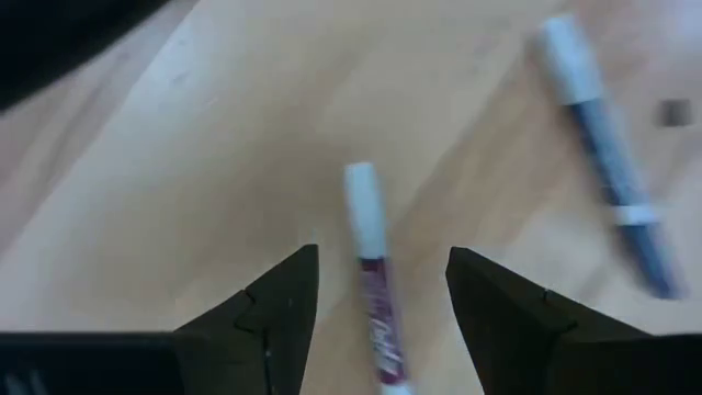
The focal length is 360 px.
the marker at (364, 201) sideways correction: Left 0.6 centimetres
